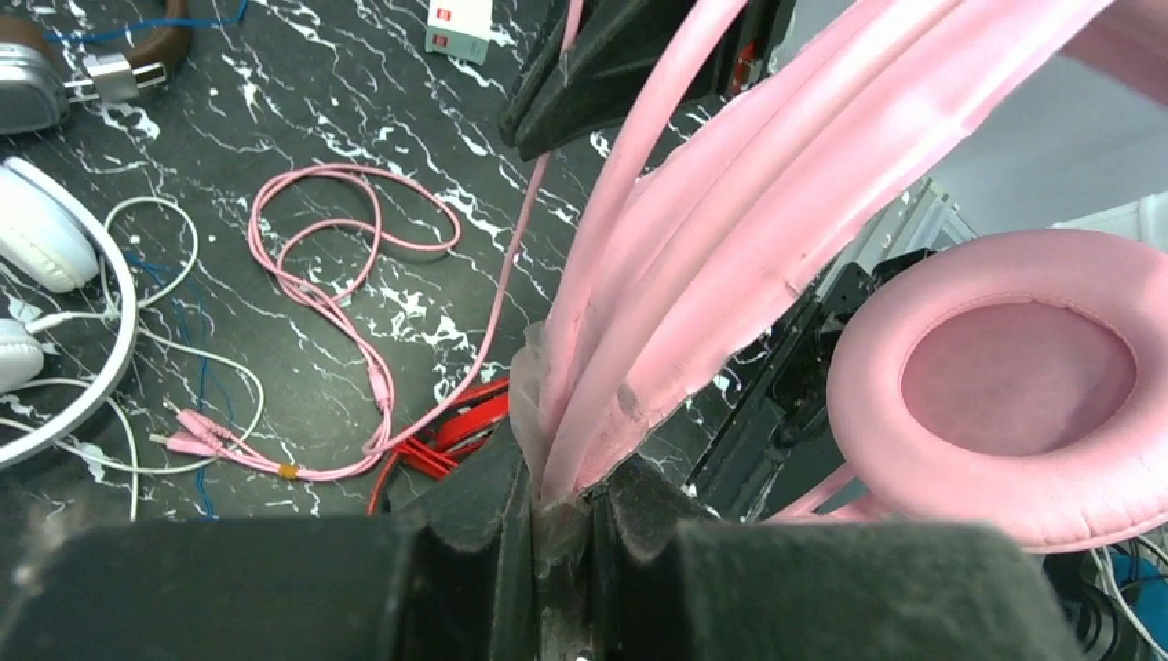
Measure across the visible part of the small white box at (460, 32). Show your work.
Physical span ≈ 5.7 cm
Endpoints: (426, 32), (491, 32)
Span in pixels = 491 - 426 = 65 px
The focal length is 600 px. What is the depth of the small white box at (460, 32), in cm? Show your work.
Depth = focal length · physical span / span in pixels = 600 · 5.7 / 65 = 52.6 cm
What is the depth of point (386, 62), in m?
0.530
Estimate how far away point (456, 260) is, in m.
0.505
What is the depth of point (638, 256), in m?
0.105
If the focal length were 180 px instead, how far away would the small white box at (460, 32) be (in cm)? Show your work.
Depth = focal length · physical span / span in pixels = 180 · 5.7 / 65 = 15.8 cm
